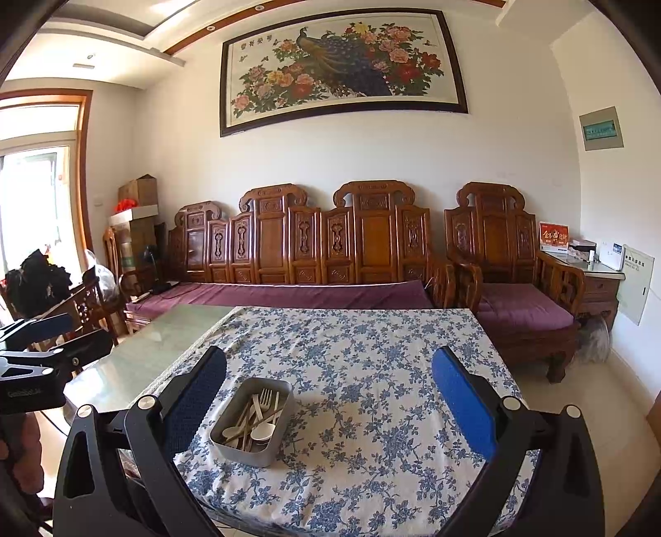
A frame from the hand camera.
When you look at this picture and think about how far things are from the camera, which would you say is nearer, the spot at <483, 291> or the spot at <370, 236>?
spot at <483, 291>
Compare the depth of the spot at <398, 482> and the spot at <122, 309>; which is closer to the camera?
spot at <398, 482>
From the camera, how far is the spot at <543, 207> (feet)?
4.2
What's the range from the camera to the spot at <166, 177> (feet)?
6.1
